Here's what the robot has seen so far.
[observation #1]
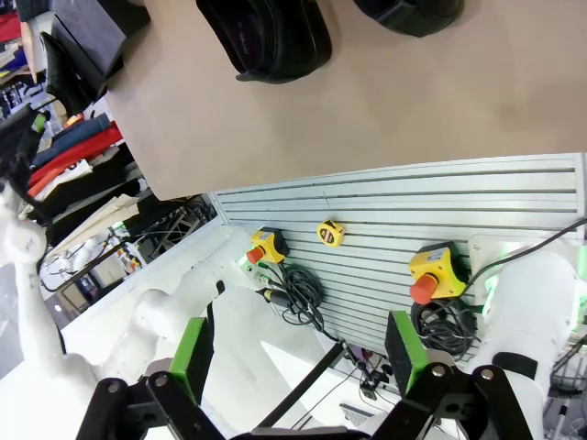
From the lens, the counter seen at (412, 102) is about 11.9 inches away.
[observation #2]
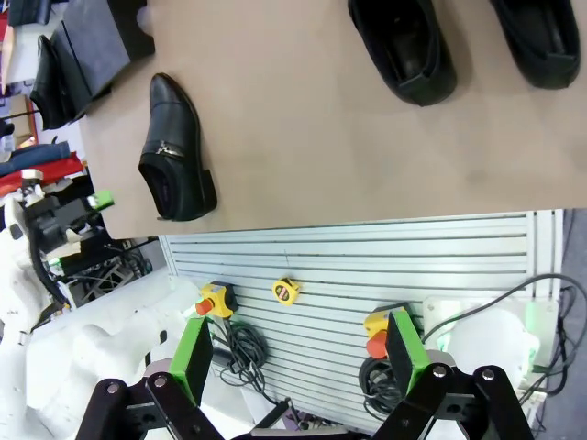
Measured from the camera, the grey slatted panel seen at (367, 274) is 24.1 inches away.
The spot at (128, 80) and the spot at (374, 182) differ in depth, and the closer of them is the spot at (374, 182).
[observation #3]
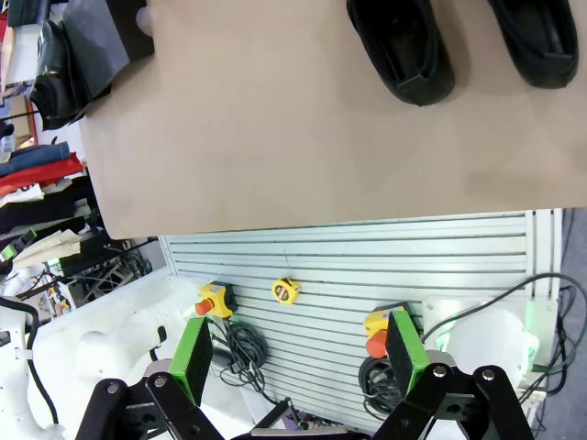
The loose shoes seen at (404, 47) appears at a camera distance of 11.2 inches.
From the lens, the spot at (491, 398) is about 3.0 inches away.
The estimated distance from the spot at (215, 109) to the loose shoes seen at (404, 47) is 12.9 inches.
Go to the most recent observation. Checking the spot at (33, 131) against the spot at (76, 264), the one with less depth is the spot at (76, 264).
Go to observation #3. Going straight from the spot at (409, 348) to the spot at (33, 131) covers 251.1 inches.
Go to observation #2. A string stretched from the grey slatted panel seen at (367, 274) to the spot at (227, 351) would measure 23.0 inches.
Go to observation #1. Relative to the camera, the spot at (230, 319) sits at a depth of 56.4 inches.
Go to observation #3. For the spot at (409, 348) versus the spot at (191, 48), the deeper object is the spot at (191, 48).
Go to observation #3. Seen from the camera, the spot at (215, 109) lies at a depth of 20.1 inches.
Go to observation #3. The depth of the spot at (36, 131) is 170.9 inches.
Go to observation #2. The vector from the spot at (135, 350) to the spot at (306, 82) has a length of 29.0 inches.
